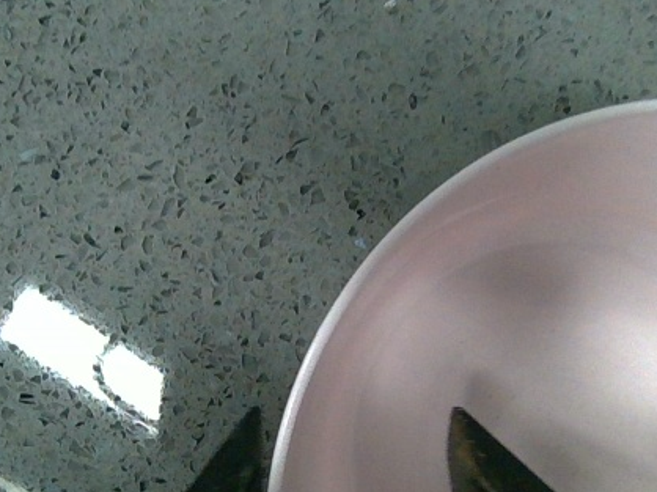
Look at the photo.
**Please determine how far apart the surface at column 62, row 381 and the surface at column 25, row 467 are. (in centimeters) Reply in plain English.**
Close to 1.9 centimetres.

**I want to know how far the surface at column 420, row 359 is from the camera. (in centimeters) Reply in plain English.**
Depth: 12.4 centimetres.

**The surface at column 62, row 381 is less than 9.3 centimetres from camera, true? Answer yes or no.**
No.

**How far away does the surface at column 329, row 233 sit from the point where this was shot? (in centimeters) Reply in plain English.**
12.8 centimetres.

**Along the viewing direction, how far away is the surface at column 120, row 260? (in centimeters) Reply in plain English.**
Approximately 12.4 centimetres.

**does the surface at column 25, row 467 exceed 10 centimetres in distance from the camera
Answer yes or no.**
Yes.

